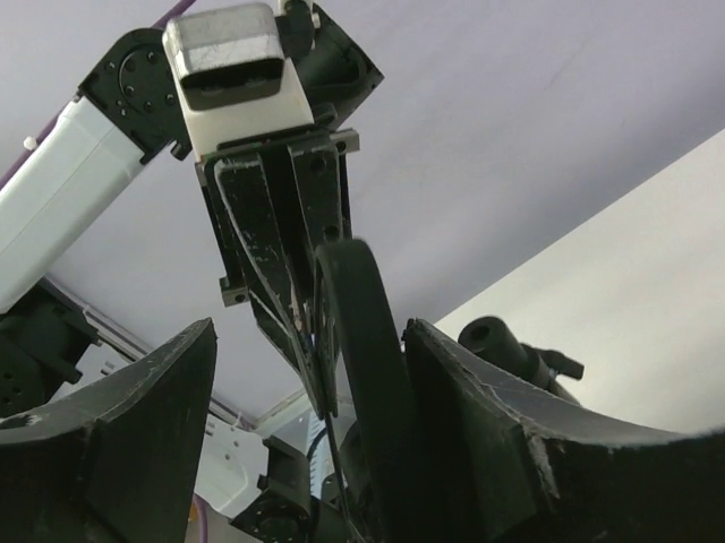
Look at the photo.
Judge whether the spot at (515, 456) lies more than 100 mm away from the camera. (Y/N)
N.
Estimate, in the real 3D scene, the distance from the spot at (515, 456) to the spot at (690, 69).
Around 64.9 cm.
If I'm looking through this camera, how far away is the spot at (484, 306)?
Around 63.0 cm.
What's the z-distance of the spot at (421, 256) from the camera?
Around 69.6 cm.
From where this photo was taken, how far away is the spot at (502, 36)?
Around 54.7 cm.
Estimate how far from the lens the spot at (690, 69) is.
Around 57.0 cm.
